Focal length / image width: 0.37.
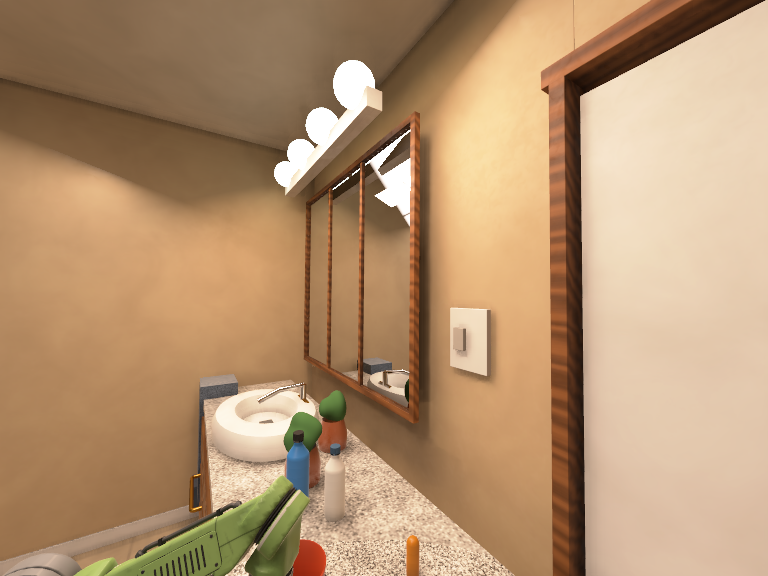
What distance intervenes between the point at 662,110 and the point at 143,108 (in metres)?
2.559

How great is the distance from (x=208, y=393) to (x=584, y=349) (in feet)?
6.568

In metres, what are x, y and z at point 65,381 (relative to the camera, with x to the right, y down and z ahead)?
(-1.841, 0.541, 1.750)

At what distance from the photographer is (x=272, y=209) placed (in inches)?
93.75

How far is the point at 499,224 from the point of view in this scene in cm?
99.1

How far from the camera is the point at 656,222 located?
0.606 metres

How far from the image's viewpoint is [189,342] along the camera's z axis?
2073 mm

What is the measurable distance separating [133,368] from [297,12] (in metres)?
2.157

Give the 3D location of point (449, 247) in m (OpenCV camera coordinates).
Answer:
(0.256, -0.158, 1.184)

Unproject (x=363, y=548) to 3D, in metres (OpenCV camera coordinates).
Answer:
(-0.052, 0.662, 0.769)

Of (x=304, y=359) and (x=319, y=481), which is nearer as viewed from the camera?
(x=319, y=481)

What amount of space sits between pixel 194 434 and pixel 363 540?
5.975 ft

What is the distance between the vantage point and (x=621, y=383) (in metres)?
0.650

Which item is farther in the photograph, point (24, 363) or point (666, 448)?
point (24, 363)

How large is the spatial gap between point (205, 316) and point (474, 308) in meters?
1.899

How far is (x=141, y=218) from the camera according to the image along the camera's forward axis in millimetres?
1949

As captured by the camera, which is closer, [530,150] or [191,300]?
[530,150]

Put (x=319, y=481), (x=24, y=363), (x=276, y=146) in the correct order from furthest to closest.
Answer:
(x=276, y=146), (x=24, y=363), (x=319, y=481)

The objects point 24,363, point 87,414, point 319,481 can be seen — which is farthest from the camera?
point 87,414

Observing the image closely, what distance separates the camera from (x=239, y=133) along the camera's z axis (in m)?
2.185

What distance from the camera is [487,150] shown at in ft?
3.409

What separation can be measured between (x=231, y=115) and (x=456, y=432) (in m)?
2.248

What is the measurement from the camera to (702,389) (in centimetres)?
54.6
